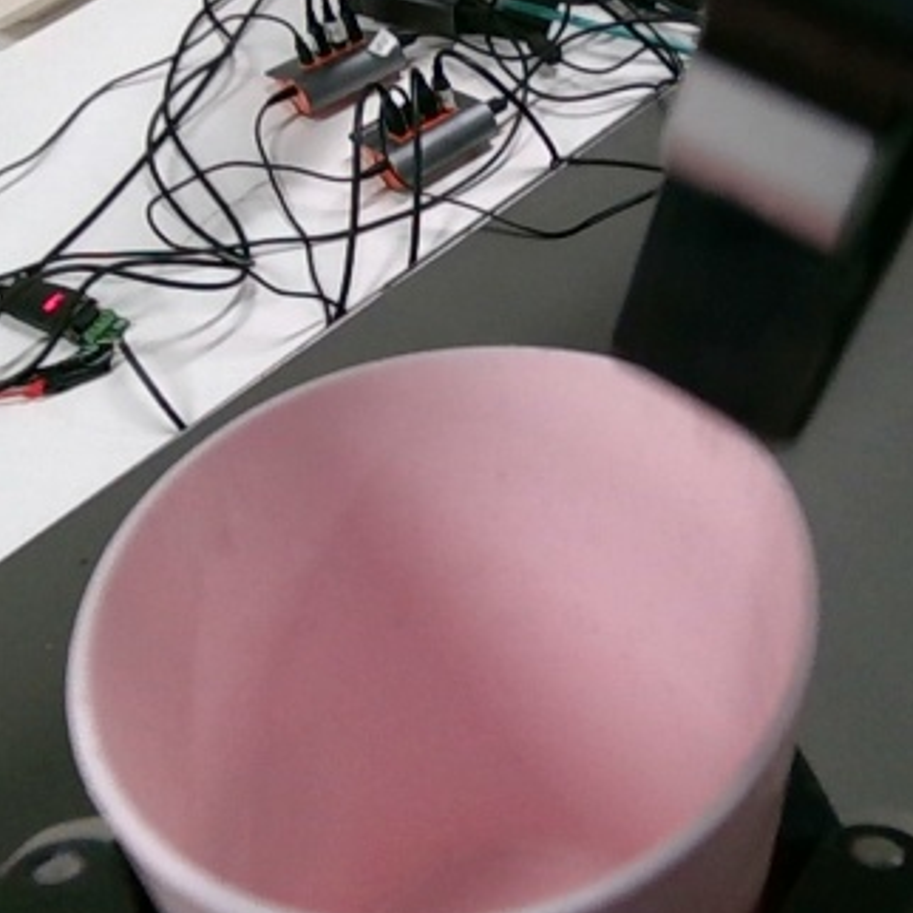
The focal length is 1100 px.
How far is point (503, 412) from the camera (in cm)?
14.0
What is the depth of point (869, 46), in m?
0.095
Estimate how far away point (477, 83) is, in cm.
88.4
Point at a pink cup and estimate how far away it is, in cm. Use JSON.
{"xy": [443, 653], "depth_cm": 15.9}
